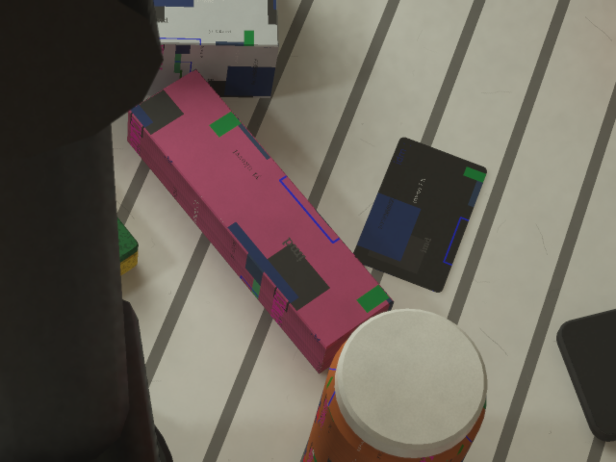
**Question:** For the jar at (400, 393) and the card at (420, 215), which is farther from the camera? Return JSON.
**Answer:** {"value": "card"}

**Question:** What is the depth value of the box at (255, 218), in cm? Return JSON.
**Answer:** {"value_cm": 102.5}

**Question:** How far away does pixel (185, 313) sit from the point where this was shot, in cm? Return JSON.
**Answer:** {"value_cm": 103.6}

**Question:** Quick one: depth of pixel (163, 457), in cm? Return JSON.
**Answer:** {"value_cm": 96.2}

**Question:** How far apart, point to point, are the box at (255, 218) and pixel (426, 239), in cm? Return JSON.
**Answer:** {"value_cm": 10.6}

**Question:** Camera-wise, pixel (587, 331) or pixel (120, 450), which is closer? Return JSON.
**Answer:** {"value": "pixel (120, 450)"}

**Question:** I'd like to know the distance between the card at (420, 215) and the jar at (400, 393). [cm] Return JSON.
**Answer:** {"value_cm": 22.1}

